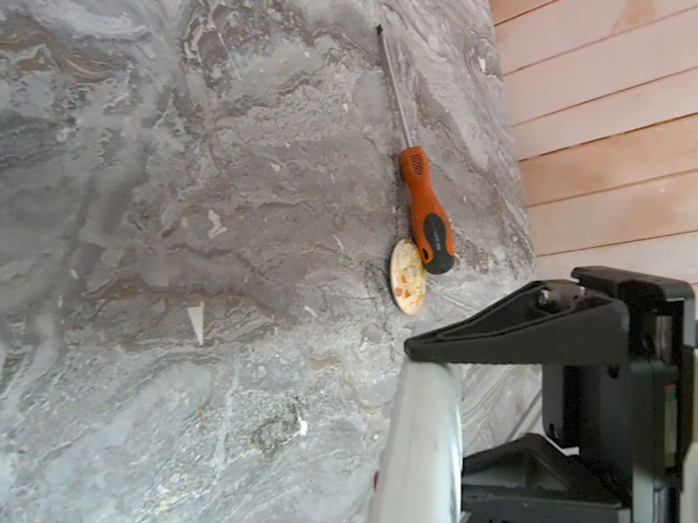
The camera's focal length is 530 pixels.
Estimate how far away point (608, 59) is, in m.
0.70
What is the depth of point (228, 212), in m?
0.29
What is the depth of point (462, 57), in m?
0.59
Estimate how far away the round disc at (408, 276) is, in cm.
40.1
